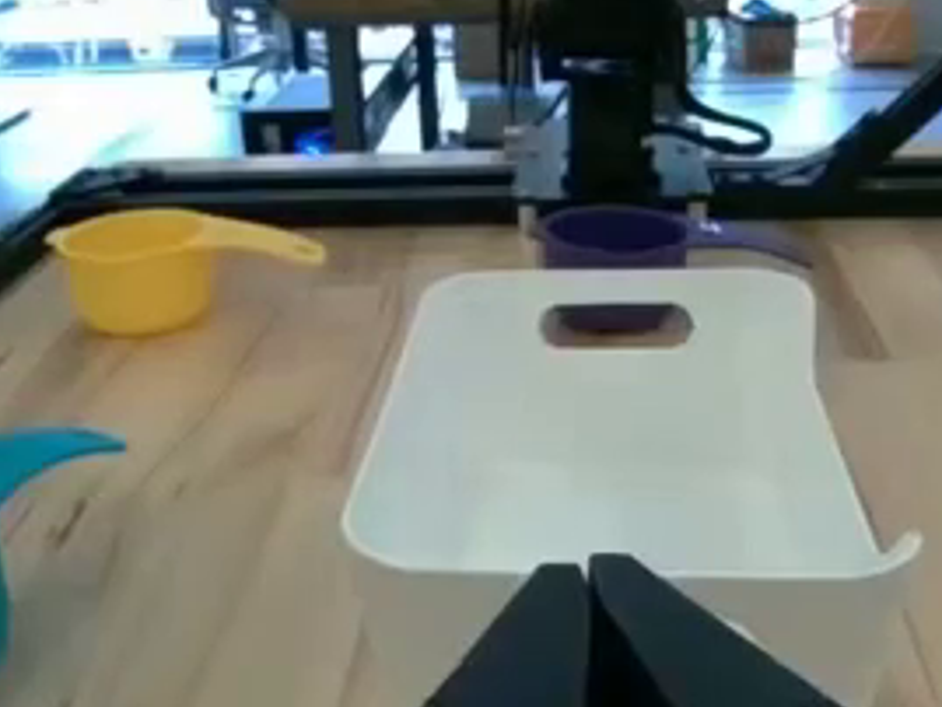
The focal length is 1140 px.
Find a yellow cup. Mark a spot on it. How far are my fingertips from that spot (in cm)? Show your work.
Where the fingertips would meet: at (576, 608), depth ≈ 11.0 cm
Yellow cup: at (138, 253), depth ≈ 63.3 cm
Forward = object depth - fingertip depth = 63.3 - 11.0 = 52.3 cm
Right of the fingertips ≈ -19.6 cm
Down from the fingertips ≈ -10.7 cm
Straight-line distance = √(forward² + right² + down²) = √(52.3² + (-19.6)² + (-10.7)²) = 56.9 cm
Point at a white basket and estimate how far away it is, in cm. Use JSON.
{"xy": [558, 453], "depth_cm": 47.1}
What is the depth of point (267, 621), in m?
0.40
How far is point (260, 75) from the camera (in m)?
3.71
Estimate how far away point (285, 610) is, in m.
0.40
